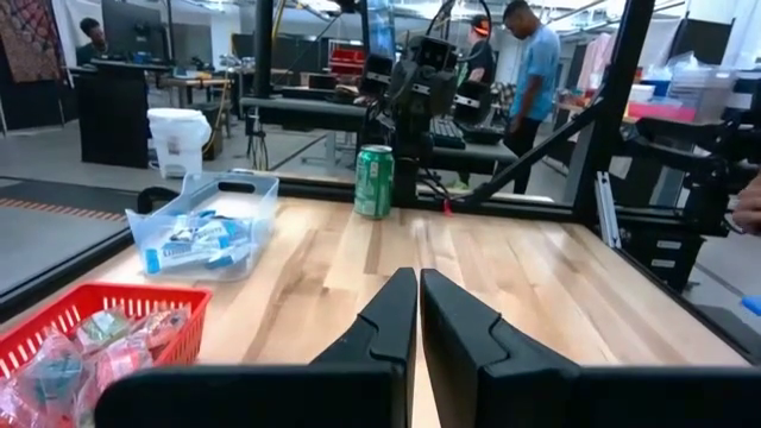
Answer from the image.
To pick up the green can, how wide is it across? Use a full sentence. For the green can, the width is 62 mm.
Which one's further back, the table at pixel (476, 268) or the basket? Use a full sentence. Seen from the camera, of the table and the basket the further one is the table.
What would the green can measure tip to tip? Use a full sentence. Lengthwise, the green can comes in at around 119 mm.
For the log: distance between the green can at pixel (375, 180) and the table? Use a full sentence. The estimated distance from the table to the green can is 234 mm.
